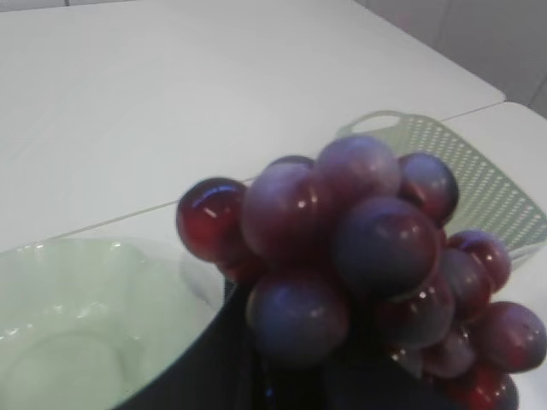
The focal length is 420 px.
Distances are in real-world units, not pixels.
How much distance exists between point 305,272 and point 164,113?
56.4 cm

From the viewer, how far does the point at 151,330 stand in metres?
0.35

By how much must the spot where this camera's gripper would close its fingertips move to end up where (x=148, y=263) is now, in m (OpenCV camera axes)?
(-0.108, 0.030, 0.234)

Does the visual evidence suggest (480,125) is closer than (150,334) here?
No

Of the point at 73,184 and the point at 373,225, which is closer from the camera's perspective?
the point at 373,225

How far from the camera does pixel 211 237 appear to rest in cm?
9.1

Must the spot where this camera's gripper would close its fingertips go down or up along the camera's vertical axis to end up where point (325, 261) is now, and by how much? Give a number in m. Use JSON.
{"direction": "up", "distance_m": 0.018}

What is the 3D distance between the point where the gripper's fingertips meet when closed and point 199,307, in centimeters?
29.3

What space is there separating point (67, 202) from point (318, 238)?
1.475 feet

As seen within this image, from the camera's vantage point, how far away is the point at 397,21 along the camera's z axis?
4.297 ft

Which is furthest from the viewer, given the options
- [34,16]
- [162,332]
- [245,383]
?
[34,16]

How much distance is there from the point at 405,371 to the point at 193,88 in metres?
0.63

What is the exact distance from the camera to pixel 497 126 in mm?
678

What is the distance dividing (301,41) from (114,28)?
34.6 cm

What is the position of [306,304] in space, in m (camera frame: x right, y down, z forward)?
(0.006, 0.020, 0.074)

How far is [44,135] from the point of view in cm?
53.8

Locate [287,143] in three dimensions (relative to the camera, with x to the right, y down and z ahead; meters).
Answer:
(0.019, -0.066, 0.586)

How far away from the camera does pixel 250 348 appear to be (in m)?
0.08

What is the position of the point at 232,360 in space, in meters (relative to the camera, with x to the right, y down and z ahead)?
(-0.007, 0.030, 0.076)

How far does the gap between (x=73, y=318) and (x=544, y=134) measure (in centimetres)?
70.8

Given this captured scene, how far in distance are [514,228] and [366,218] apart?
0.43m

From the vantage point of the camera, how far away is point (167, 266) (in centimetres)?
42.1

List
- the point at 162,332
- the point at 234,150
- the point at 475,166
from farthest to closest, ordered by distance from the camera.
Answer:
the point at 234,150, the point at 475,166, the point at 162,332

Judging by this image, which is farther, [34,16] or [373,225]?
[34,16]

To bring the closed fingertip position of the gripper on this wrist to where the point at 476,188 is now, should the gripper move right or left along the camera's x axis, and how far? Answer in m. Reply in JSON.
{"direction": "right", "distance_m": 0.225}

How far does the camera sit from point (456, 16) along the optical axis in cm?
135.5

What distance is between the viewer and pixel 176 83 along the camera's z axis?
0.66 metres
